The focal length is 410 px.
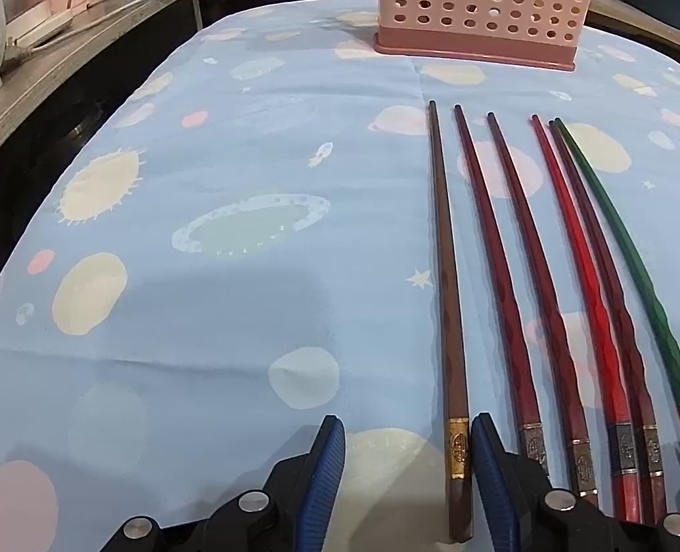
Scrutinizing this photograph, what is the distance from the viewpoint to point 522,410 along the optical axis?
0.390 feet

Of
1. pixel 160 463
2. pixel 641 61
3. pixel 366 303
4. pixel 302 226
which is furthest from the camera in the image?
pixel 641 61

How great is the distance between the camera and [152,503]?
111 mm

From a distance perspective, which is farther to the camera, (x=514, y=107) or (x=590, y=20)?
(x=590, y=20)

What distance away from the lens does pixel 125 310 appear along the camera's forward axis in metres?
0.160

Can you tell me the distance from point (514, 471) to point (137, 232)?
194 mm

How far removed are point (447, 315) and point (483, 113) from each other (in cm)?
15.8

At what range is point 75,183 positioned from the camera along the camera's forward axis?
0.754 feet

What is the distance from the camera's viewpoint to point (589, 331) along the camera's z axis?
0.446 feet

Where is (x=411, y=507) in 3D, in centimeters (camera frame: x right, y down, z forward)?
(2.0, 7.0, 10.6)

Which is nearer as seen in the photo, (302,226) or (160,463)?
(160,463)

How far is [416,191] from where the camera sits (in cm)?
18.9

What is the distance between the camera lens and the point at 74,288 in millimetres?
172

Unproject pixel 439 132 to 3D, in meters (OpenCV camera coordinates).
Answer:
(0.054, -0.084, 0.218)

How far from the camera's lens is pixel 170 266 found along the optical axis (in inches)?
6.80

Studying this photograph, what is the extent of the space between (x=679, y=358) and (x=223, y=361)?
183mm

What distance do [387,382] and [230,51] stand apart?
35.1cm
